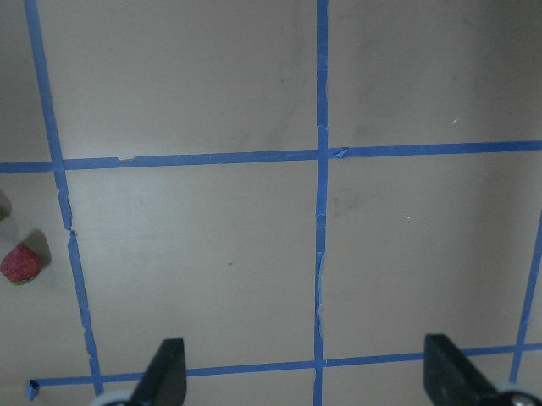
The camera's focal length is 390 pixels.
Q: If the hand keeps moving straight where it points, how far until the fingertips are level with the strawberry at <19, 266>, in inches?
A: About 7.4 in.
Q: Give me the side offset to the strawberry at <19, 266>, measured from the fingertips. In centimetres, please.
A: Left by 24.1 cm.
